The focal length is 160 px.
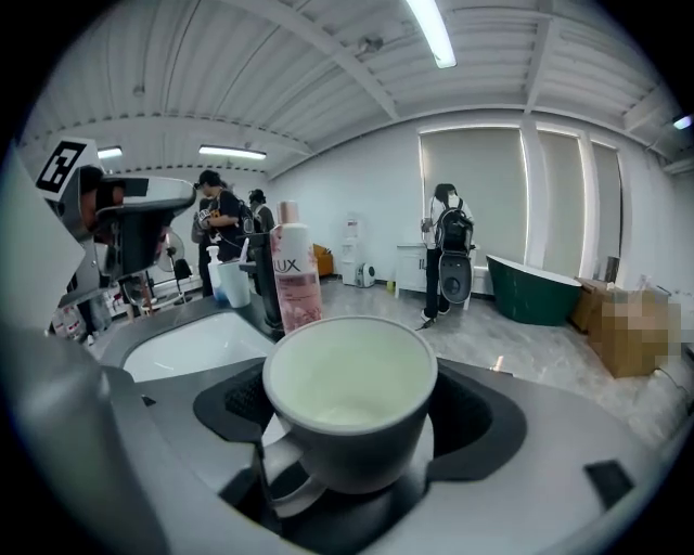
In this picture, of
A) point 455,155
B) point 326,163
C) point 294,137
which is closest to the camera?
point 455,155

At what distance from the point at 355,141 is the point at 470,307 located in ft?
12.633

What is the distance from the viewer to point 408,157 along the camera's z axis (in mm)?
2518

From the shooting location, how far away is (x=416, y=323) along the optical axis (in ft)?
6.362

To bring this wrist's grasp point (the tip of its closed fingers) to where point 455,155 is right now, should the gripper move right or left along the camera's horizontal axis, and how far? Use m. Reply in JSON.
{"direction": "right", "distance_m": 1.815}

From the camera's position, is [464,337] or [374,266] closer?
[464,337]

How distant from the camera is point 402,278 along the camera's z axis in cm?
249.6

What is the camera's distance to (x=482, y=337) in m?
1.439

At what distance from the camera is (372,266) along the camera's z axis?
355.5 centimetres

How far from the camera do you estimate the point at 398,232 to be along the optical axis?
304.4 cm

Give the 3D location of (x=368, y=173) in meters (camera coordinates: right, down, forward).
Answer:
(0.402, -2.121, 3.029)

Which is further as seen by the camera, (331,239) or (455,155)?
(331,239)

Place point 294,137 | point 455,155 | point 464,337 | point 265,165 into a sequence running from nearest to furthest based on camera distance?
point 464,337, point 455,155, point 294,137, point 265,165

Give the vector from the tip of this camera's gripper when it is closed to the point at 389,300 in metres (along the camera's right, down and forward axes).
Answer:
(0.694, 0.338, 2.560)

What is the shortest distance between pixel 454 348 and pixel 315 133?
4.431 meters

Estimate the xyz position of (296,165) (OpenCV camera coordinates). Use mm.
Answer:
(-1471, -3182, 4016)

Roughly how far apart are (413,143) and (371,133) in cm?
93.8

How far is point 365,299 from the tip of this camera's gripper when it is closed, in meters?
2.758

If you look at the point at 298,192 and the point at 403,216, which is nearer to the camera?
the point at 403,216

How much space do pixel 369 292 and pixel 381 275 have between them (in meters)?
0.559

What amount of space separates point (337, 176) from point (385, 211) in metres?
1.463

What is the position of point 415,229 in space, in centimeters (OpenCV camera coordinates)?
(124.2, -88.9, 284.1)

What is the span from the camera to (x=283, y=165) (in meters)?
4.067

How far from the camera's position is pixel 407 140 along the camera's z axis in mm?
2409

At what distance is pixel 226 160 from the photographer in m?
3.240

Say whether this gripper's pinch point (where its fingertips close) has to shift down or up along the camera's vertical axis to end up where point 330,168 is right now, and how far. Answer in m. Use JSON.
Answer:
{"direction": "up", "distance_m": 2.640}

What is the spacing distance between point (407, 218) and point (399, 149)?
4.431 ft
